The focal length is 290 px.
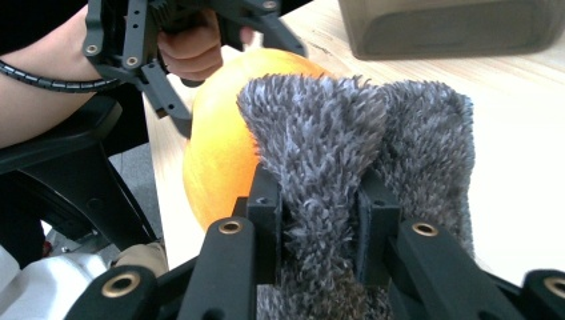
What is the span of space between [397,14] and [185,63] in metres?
0.21

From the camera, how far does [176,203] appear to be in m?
0.28

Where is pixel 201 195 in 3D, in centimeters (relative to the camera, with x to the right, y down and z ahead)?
(-3.9, 1.7, 13.9)

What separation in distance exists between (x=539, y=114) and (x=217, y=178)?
25.1 cm

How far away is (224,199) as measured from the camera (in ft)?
0.44

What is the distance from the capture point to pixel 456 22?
0.27m

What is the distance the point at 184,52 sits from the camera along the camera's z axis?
0.697 feet

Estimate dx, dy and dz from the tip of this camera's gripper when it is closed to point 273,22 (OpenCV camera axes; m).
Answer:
(-0.014, -0.089, 0.060)

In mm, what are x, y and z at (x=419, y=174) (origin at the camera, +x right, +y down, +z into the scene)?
(46, 5, 97)

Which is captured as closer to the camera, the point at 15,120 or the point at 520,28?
the point at 520,28

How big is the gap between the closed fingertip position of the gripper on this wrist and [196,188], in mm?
58

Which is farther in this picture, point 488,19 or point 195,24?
point 488,19

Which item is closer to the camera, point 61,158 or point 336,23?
point 61,158

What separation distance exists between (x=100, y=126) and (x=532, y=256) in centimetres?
41.1

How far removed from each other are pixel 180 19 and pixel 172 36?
0.01 meters

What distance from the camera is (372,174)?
3.50 inches

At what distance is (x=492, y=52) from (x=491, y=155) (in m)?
0.13

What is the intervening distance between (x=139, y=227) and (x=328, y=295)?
48.0 centimetres

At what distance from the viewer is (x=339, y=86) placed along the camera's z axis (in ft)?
0.27

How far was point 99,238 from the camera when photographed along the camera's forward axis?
49.36 inches

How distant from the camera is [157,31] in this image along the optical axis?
18.2cm

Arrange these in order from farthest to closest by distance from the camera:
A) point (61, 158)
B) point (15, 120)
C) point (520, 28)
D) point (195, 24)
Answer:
1. point (61, 158)
2. point (15, 120)
3. point (520, 28)
4. point (195, 24)

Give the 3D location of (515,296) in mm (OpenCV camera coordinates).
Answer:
(47, 28, 59)

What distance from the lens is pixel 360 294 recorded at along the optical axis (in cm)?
8.6

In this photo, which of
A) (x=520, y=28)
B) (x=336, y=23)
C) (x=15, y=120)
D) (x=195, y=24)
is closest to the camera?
(x=195, y=24)

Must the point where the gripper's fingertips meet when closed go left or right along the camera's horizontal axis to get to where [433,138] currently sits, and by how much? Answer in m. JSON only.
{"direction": "right", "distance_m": 0.042}

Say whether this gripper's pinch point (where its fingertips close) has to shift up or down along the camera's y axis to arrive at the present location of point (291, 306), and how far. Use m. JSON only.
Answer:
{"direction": "down", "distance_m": 0.035}
